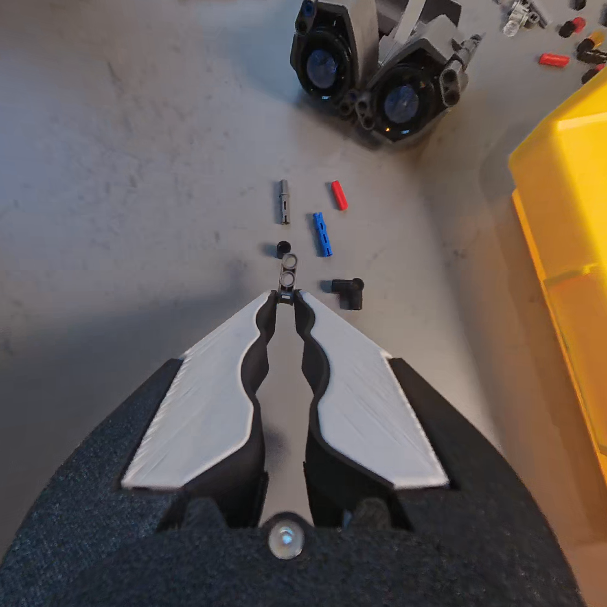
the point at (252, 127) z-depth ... 0.191 m.
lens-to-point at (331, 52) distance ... 0.163 m.
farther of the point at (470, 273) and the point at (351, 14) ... The point at (470, 273).
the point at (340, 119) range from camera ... 0.197 m.
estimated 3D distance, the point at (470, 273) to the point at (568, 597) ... 0.157 m.
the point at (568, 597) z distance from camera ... 0.047 m.
